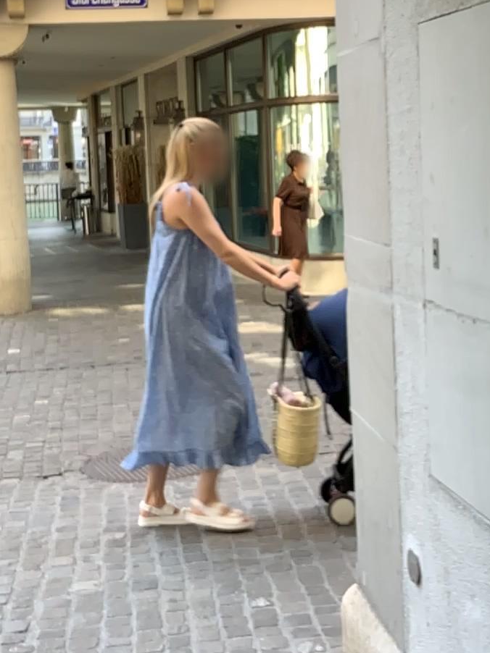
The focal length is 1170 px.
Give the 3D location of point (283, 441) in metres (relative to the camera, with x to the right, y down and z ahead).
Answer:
(0.16, 0.48, 4.97)

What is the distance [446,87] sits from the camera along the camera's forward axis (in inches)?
82.5

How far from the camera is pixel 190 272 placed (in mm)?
4717

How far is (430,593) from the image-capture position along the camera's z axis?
2407mm

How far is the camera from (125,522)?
16.6 ft

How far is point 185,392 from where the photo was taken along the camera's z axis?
4827 millimetres

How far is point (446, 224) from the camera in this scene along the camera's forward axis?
7.04 ft

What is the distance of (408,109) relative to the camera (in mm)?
2314

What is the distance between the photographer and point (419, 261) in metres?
2.32

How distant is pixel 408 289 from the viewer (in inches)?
94.0

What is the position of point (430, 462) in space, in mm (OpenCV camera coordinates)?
(367, 268, 2342)
